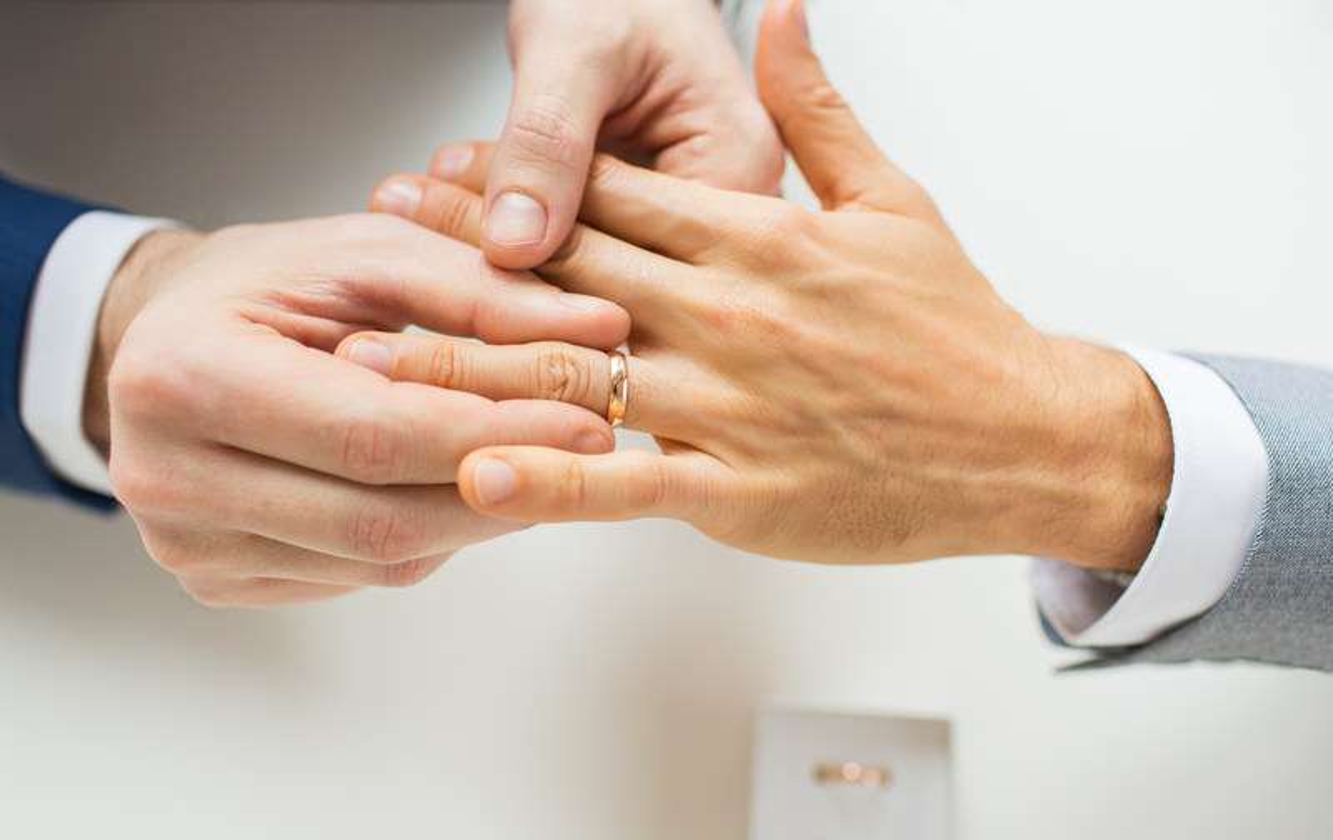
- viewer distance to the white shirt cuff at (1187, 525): 401 mm
